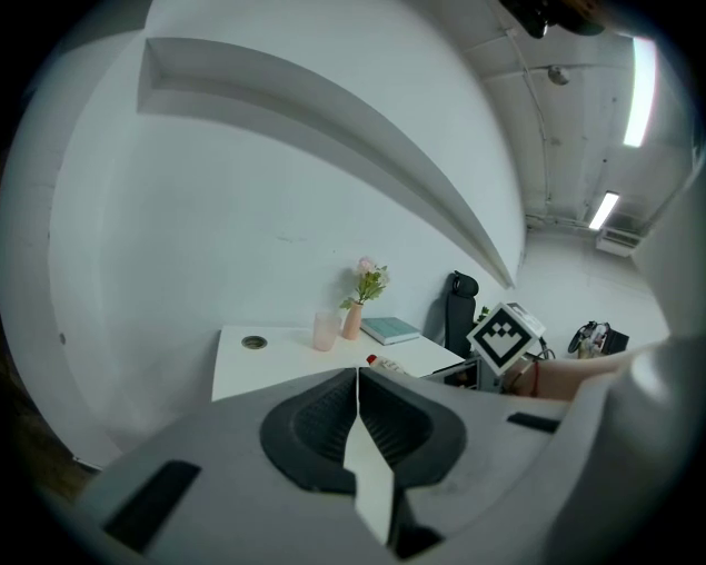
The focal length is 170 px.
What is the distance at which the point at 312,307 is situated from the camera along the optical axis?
0.59m

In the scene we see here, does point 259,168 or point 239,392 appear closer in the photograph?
point 239,392

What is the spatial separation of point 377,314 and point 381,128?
75.6cm

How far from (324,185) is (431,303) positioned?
0.96 meters

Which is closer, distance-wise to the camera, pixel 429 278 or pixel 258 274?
pixel 258 274

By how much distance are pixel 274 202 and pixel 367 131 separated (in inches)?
16.43

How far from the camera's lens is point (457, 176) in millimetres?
667

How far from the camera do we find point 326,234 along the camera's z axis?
0.56 m

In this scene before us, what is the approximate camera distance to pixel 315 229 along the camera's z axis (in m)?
0.54

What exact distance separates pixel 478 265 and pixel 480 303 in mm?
671

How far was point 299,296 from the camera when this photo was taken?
558mm

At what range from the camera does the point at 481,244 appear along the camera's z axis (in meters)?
1.33

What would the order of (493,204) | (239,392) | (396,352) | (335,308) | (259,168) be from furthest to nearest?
(493,204)
(335,308)
(396,352)
(259,168)
(239,392)

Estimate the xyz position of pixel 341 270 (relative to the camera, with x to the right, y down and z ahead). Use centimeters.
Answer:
(-4.2, -4.4, 62.9)

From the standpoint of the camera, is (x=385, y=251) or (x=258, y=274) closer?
(x=258, y=274)

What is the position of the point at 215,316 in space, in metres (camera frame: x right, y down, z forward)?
(-0.414, 0.102, 0.417)

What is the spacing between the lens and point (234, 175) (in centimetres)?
36.4

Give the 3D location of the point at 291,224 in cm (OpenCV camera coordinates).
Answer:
(-19.1, -18.2, 49.1)

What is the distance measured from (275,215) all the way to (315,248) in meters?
0.17

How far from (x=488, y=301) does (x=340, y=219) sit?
104.92 inches

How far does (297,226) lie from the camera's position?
1.648 feet

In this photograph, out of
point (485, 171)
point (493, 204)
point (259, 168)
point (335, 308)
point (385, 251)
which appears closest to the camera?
point (259, 168)

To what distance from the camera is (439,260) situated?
1008 mm
